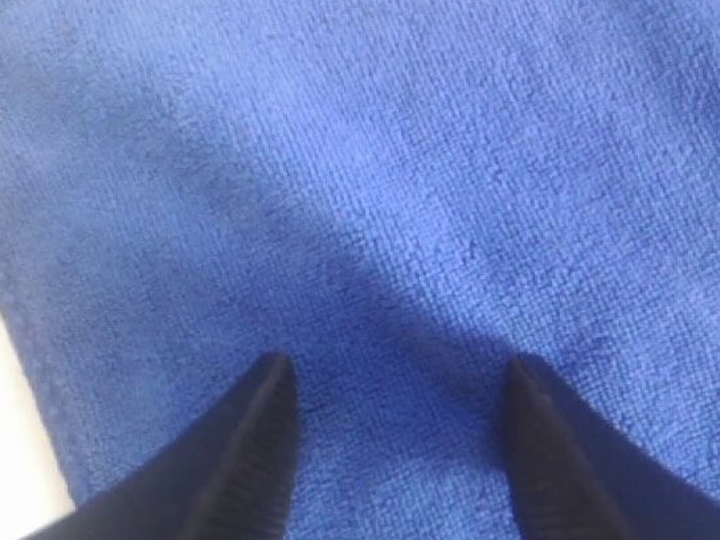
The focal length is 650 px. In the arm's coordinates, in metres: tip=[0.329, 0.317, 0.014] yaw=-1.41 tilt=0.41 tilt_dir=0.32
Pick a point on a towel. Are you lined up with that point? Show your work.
Towel: at (410, 142)
Going straight down, the gripper lands at: (405, 418)
Offset right in the picture ≈ 0.000 m
Offset up in the picture ≈ 0.051 m
Picture right, in the arm's axes = (cos(yaw), sin(yaw)) = (cos(-1.41), sin(-1.41)) = (0.160, -0.987)
Picture up, in the arm's axes = (-sin(yaw), cos(yaw)) = (0.987, 0.160)
Move = offset right × picture right + offset up × picture up = 0.000 × (0.160, -0.987) + 0.051 × (0.987, 0.160) = (0.050, 0.008) m
Goal = tip + move = (0.329, 0.317) + (0.050, 0.008) = (0.379, 0.325) m
Length of the move = √(0.050² + 0.008²) = 0.051 m
Lined up (within 0.02 m)? 0.051 ≥ 0.02, so no
